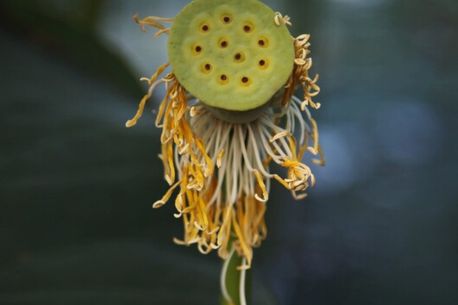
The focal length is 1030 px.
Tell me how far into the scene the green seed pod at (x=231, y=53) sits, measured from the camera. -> 28.4 centimetres
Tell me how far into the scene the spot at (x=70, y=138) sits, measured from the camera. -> 39.5 centimetres
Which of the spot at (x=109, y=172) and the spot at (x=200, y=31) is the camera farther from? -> the spot at (x=109, y=172)
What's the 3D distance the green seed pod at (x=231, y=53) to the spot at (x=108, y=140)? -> 12.8 centimetres
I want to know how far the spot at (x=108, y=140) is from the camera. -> 39.7 centimetres
